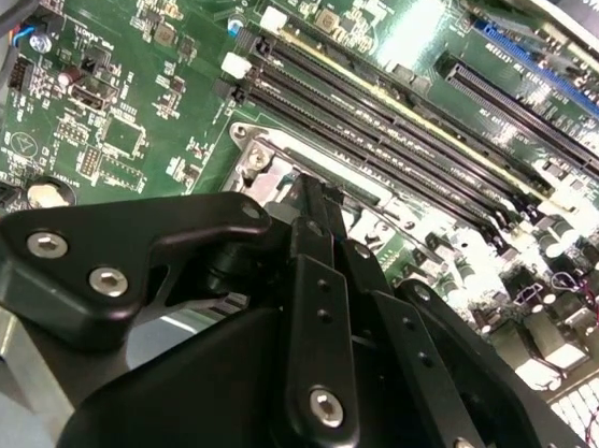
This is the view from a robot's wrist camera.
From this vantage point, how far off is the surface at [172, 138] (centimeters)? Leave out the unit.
19.0
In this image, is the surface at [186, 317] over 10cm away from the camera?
yes
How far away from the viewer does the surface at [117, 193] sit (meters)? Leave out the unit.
0.207
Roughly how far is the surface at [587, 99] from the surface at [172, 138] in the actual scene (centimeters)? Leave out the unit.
17.4
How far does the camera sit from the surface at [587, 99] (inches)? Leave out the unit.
6.8
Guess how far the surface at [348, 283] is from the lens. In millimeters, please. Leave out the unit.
112
